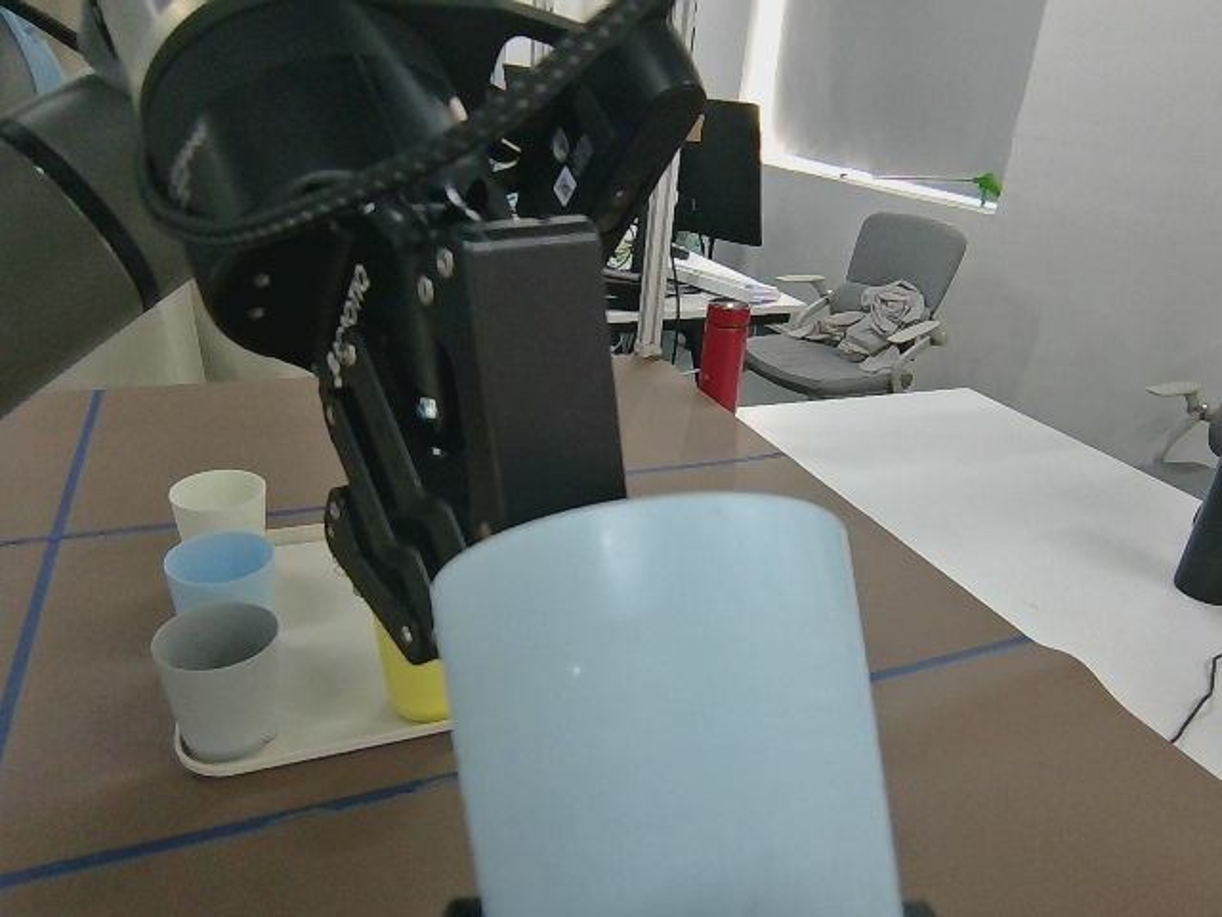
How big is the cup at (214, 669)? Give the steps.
Physical span ≈ 10.0 cm
Edge pixels: (214, 606), (214, 761)
Span in the image = 761 - 606 = 155 px
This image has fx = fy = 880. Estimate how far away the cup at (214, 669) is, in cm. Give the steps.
Depth = focal length · physical span / span in the image = 880 · 10.0 / 155 = 56.8 cm
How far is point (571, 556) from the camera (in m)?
0.13
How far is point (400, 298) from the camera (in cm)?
18.6
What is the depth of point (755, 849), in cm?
12.0
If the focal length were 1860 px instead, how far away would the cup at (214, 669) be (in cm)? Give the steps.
Depth = focal length · physical span / span in the image = 1860 · 10.0 / 155 = 120.0 cm
